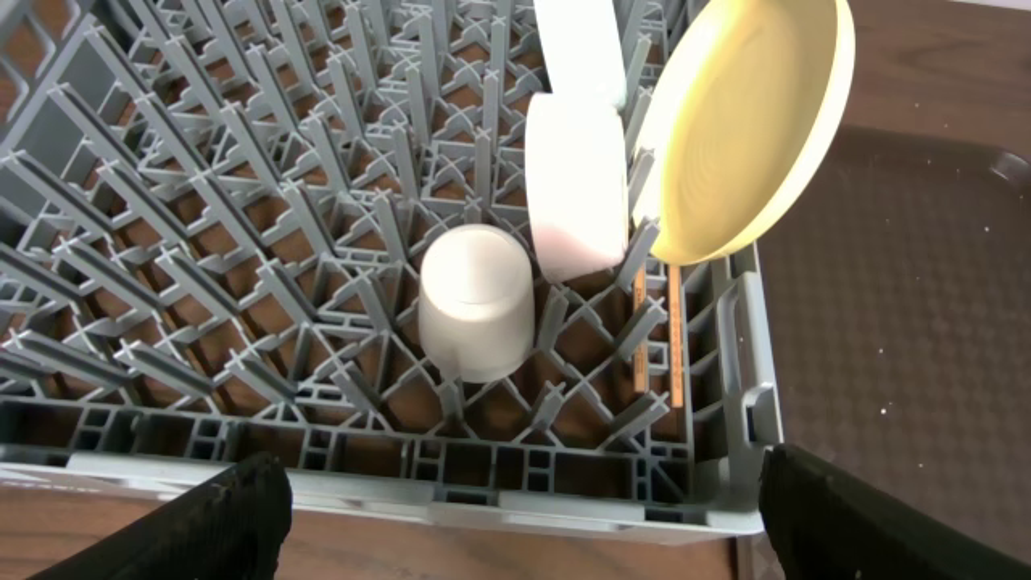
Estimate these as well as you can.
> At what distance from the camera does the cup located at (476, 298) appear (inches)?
10.4 in, roughly.
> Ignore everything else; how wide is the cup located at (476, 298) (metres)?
0.061 m wide.
